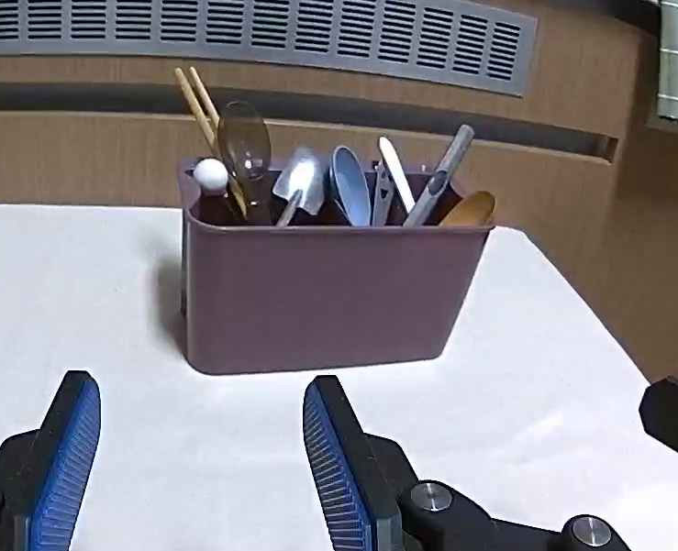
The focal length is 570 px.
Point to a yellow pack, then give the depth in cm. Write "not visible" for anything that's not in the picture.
not visible
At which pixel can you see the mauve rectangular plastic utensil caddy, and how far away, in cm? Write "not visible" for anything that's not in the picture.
<335, 293>, 32 centimeters
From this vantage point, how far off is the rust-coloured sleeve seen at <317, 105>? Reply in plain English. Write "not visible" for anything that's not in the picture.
not visible
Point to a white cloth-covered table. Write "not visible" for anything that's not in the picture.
<14, 335>
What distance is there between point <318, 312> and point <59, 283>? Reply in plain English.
The distance separating point <318, 312> and point <59, 283> is roughly 19 centimeters.
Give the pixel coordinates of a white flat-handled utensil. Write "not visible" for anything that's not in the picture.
<394, 170>
